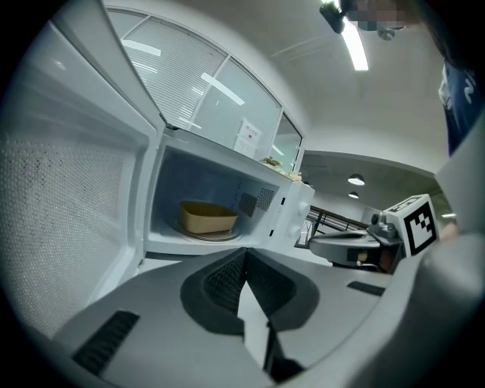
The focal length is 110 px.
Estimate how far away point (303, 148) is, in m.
2.324
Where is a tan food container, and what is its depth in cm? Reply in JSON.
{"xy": [206, 217], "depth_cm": 25.8}
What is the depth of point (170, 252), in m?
0.198
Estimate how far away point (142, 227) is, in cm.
14.7
